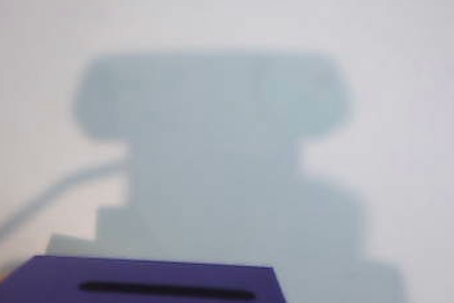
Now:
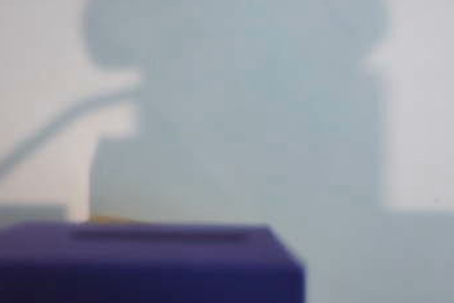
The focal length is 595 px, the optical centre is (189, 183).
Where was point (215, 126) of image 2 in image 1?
[187, 193]
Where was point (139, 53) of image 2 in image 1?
[124, 129]
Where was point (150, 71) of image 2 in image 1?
[132, 145]
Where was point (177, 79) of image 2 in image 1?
[156, 152]
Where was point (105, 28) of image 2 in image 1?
[96, 107]
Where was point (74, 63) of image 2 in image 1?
[67, 136]
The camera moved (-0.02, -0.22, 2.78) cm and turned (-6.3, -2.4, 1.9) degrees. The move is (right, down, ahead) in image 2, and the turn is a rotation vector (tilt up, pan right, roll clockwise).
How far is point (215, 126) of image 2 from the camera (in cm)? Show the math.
Same point in image 1: (187, 193)
Lens distortion: small
With the camera's turn undone = (187, 193) rotated by (6.3, 2.4, -1.9) degrees = (211, 127)
Parallax in x = 211 − 215 = -4 px, too small to triangulate
Depth by eye ≈ 17.4 cm
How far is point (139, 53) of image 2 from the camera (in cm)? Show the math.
Same point in image 1: (124, 129)
Lens distortion: small
With the camera's turn undone = (124, 129) rotated by (6.3, 2.4, -1.9) degrees = (145, 64)
Parallax in y = 64 − 53 = 11 px
Pixels from centre = 64 − 183 = -119 px
Depth = (focal length × move down − pixels from centre × move ahead) ÷ parallax = (595 × (-0.22) − (-119) × 2.78) ÷ 11 = (-130.9 − (-330.82)) ÷ 11 = 199.92 ÷ 11 = 18.2 cm
